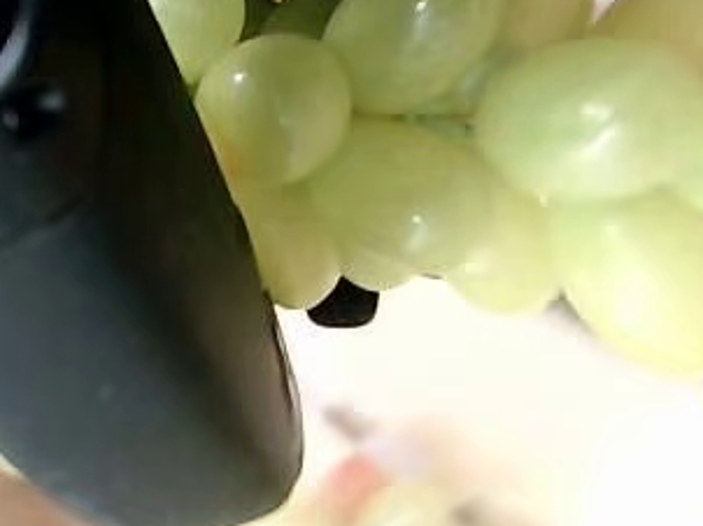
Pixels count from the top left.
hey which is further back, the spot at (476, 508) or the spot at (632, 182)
That's the spot at (476, 508).
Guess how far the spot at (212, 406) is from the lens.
I'd estimate 7.4 cm.
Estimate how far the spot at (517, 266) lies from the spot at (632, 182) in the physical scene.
Close to 1.8 cm.
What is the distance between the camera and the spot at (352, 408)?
24.4 cm from the camera.
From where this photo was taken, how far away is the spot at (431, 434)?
Its depth is about 22.4 cm.
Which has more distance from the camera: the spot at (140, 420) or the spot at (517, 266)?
The farther one is the spot at (517, 266).
